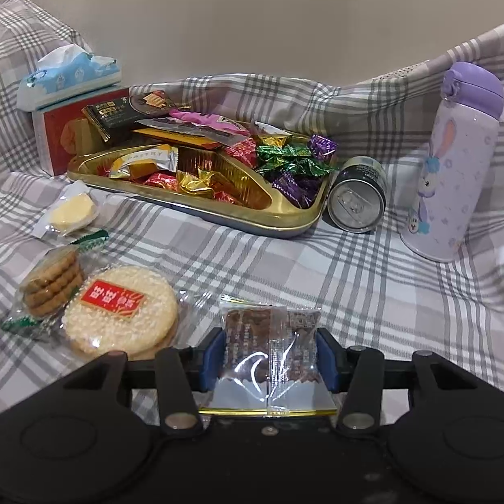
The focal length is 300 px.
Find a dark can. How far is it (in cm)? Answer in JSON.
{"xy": [359, 198], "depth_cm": 27.0}
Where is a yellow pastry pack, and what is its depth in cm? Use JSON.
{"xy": [71, 212], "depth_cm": 22.4}
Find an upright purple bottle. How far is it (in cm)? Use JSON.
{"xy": [454, 165], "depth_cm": 22.2}
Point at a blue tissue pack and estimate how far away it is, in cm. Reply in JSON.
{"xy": [65, 82], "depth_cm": 27.7}
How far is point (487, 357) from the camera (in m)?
0.173
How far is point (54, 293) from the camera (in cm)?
14.9
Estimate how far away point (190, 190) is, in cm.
25.1
